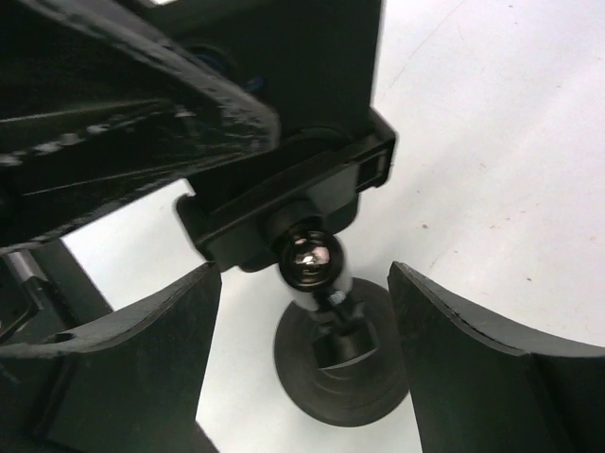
Measured from the camera, the farther of point column 331, row 85 and point column 207, row 31 is point column 331, row 85.
Relative to the camera, point column 189, row 312 sits at a depth of 112 millimetres.
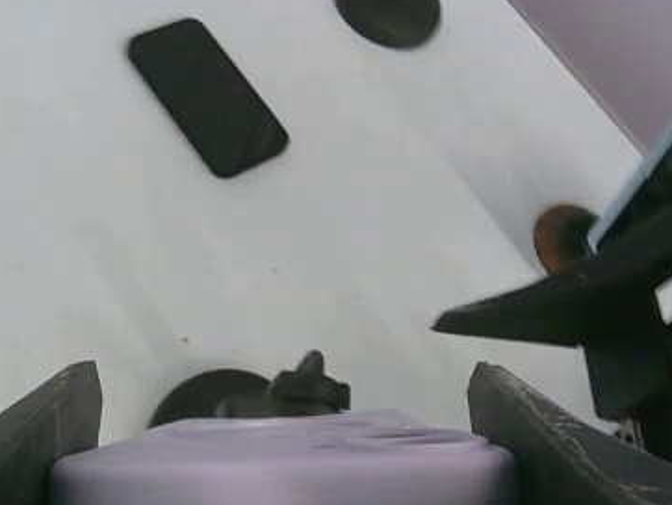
Relative to the camera, point column 528, row 322 sits at a depth of 335 millimetres.
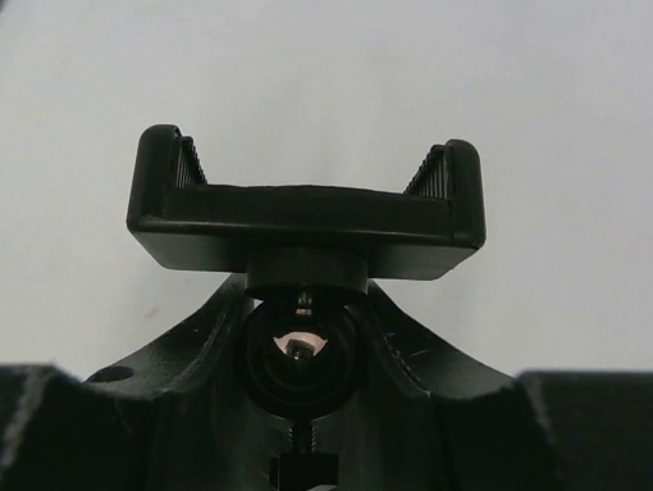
Relative to the camera, point column 97, row 62 sits at a depth of 350 millimetres.
